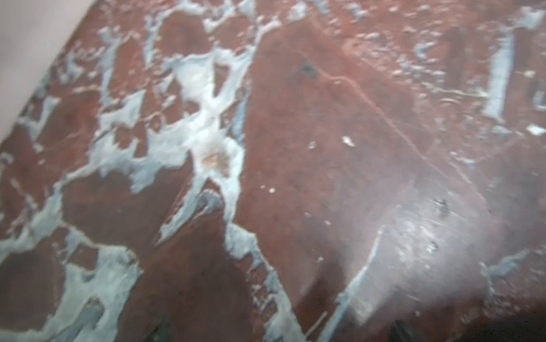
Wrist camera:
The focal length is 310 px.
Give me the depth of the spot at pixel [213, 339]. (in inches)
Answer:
4.3 inches.
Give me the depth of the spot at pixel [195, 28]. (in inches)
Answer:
4.1 inches.
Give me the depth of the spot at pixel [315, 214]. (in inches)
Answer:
4.4 inches.
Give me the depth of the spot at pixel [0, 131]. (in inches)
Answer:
3.6 inches.
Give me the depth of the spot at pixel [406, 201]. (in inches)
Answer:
4.6 inches.
